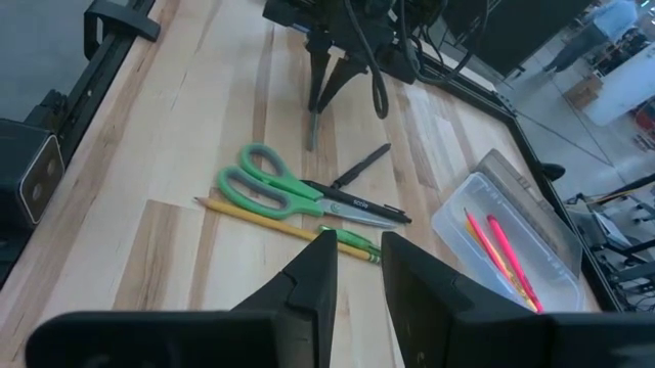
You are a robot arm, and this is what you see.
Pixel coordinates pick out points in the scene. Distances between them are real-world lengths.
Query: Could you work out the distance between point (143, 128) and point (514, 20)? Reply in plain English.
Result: 4.41 m
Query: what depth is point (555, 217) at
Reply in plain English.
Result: Roughly 0.56 m from the viewpoint.
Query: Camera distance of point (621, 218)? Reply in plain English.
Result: Somewhere near 3.04 m.
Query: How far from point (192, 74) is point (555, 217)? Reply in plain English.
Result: I get 0.60 m.
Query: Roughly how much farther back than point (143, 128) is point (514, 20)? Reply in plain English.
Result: About 3.37 m.
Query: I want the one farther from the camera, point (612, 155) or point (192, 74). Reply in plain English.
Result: point (612, 155)
